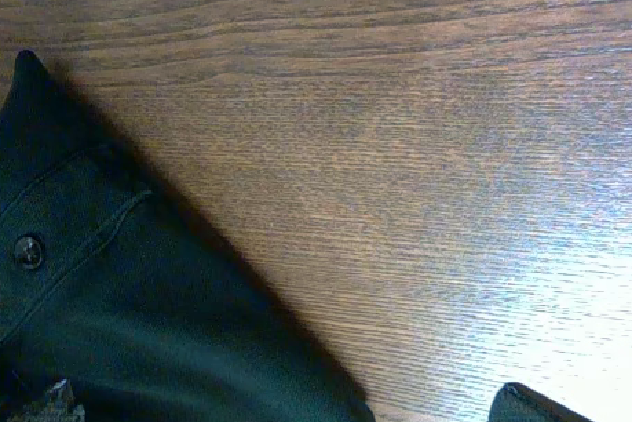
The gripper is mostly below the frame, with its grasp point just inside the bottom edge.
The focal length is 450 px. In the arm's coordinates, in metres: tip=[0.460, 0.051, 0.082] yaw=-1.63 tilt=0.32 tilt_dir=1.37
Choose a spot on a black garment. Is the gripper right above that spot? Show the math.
Black garment: at (37, 276)
Where the gripper would land: (358, 247)
Gap right in the picture ≈ -0.113 m
Gap up in the picture ≈ -0.009 m
Picture right, in the arm's axes = (cos(yaw), sin(yaw)) = (cos(-1.63), sin(-1.63)) = (-0.059, -0.998)
Picture up, in the arm's axes = (-sin(yaw), cos(yaw)) = (0.998, -0.059)
Move = gap right × picture right + gap up × picture up = -0.113 × (-0.059, -0.998) + (-0.009) × (0.998, -0.059) = (-0.002, 0.113) m
Goal = tip + move = (0.460, 0.051) + (-0.002, 0.113) = (0.458, 0.164) m
Length of the move = √((-0.002)² + 0.113²) = 0.113 m
Lined up (within 0.02 m)? 0.113 ≥ 0.02, so no
